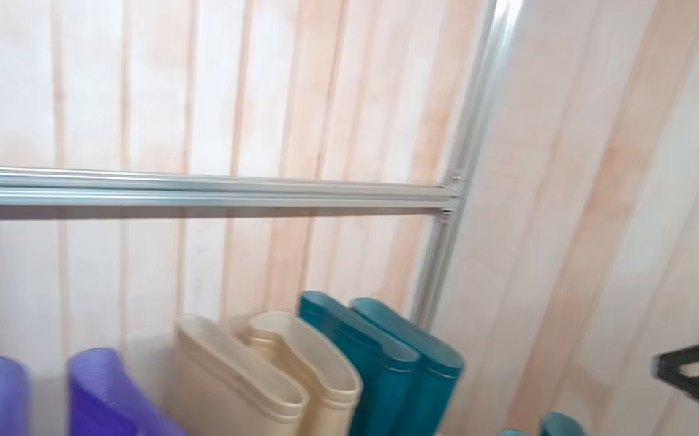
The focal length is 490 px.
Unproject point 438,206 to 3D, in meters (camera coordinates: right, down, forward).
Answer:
(0.143, -0.012, 0.851)

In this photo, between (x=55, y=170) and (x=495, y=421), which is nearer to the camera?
(x=55, y=170)

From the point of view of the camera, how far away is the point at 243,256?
2.173 ft

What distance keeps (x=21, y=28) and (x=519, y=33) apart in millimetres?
678

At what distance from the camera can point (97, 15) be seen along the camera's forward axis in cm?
49.2

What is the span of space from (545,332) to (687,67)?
36.8cm

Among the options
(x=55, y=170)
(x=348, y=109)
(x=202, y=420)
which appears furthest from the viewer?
(x=348, y=109)

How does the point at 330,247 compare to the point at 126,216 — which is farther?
the point at 330,247

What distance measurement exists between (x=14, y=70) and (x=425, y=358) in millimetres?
474

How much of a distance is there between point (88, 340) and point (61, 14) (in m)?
0.327

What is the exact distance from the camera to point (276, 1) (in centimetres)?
61.0

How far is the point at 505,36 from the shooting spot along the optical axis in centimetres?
82.2

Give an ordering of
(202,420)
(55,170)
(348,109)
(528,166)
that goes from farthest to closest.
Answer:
1. (528,166)
2. (348,109)
3. (55,170)
4. (202,420)

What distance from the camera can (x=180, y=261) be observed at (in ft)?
1.987

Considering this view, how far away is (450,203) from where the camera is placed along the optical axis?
0.858 metres

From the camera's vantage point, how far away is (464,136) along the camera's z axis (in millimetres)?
858

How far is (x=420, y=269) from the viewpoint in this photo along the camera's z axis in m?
0.903

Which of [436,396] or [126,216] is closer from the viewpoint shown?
[436,396]

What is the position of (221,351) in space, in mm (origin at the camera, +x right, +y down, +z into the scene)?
(-118, 116, 430)

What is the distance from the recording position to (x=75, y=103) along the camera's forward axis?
0.495 meters

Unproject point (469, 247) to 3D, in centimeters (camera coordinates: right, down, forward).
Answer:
(20.4, 5.5, 88.2)

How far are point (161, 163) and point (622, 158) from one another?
23.66 inches

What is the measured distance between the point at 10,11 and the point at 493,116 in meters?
0.674
